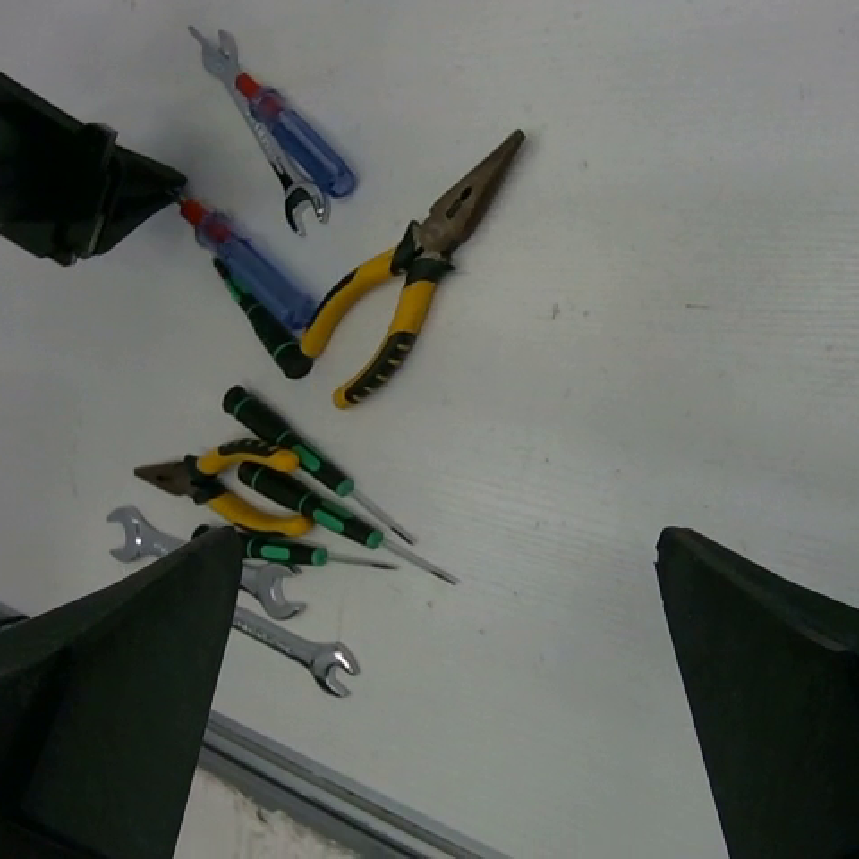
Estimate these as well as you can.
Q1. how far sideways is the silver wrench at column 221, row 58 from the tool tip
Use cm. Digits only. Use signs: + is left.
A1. +13.6

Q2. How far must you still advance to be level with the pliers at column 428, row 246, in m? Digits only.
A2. 0.212

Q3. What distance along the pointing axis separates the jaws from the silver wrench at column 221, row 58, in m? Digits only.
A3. 0.369

